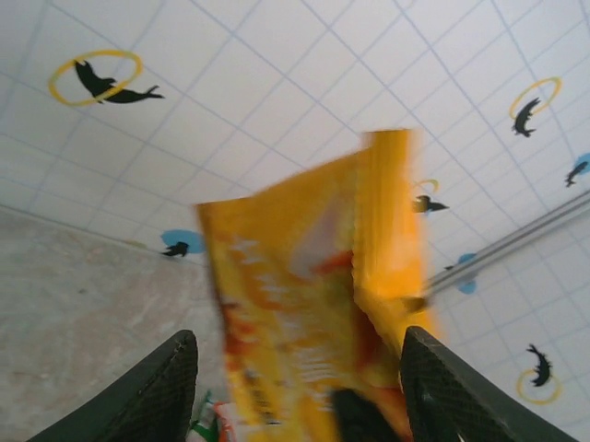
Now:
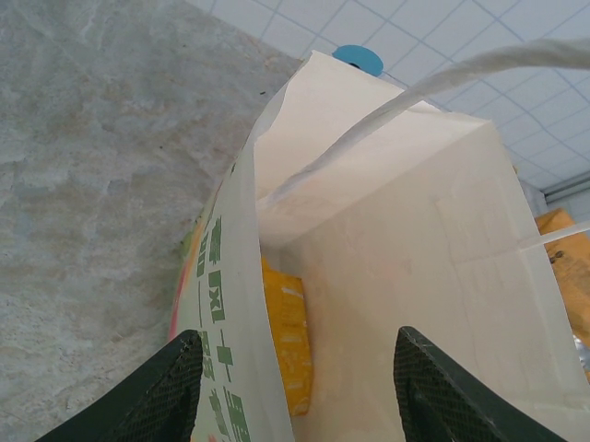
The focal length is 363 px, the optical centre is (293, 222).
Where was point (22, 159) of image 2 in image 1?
out of view
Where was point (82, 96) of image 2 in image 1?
out of view
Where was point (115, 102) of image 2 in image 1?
out of view
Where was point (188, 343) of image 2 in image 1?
on the gripper
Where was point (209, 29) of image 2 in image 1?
[22, 233]
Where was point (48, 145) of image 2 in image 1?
out of view
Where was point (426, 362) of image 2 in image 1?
on the gripper
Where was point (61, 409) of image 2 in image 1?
out of view
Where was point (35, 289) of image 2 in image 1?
out of view
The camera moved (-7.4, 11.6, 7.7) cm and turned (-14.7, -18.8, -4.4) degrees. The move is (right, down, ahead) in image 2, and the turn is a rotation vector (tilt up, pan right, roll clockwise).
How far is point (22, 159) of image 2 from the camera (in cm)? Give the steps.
Same point in image 1: out of view, so can't triangulate
Estimated depth: about 31.3 cm
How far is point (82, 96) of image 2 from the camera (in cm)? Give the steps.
Same point in image 1: out of view, so can't triangulate
Estimated depth: about 36.0 cm
